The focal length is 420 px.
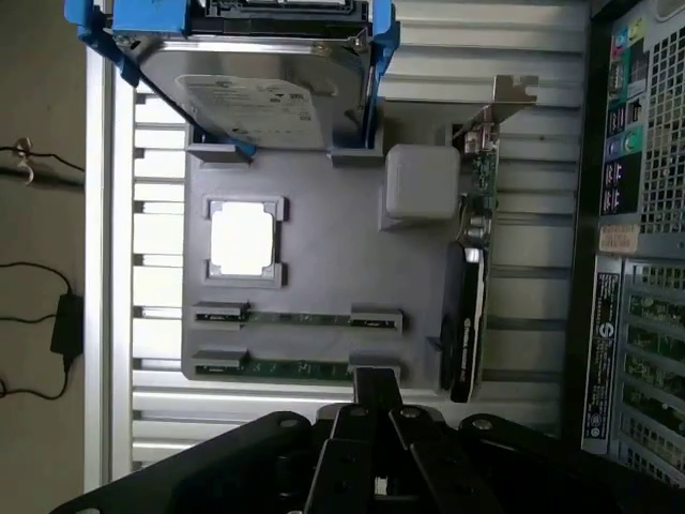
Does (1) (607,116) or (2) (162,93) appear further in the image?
(1) (607,116)

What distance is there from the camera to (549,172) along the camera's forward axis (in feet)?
1.016

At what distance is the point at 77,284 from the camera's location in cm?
118.9

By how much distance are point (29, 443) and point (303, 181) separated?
142.2 centimetres

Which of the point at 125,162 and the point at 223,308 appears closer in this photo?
the point at 223,308

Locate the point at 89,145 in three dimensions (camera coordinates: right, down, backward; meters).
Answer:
(-0.189, -0.088, -0.313)

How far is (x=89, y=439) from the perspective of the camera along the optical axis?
320mm

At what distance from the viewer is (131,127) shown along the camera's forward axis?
31.4 cm

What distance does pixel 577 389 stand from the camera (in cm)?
29.5

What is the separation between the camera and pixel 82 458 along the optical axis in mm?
1227

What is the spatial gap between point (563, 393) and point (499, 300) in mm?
78

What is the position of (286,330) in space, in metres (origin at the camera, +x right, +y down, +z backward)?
(-0.040, 0.050, -0.309)

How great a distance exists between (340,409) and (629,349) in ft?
0.830

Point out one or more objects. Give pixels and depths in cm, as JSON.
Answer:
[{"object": "processor", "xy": [243, 239], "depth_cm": 29.3}, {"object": "ram", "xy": [294, 368], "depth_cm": 30.6}, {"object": "hard drive", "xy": [258, 106], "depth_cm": 21.5}, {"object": "grey fixture tray", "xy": [321, 268], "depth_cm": 30.6}, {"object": "metal bracket", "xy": [514, 92], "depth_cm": 18.1}]

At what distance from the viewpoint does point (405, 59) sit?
1.012 feet

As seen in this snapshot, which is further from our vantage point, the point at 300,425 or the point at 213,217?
the point at 213,217

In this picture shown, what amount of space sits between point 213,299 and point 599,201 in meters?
0.281

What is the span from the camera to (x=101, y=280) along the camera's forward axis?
1.040 feet
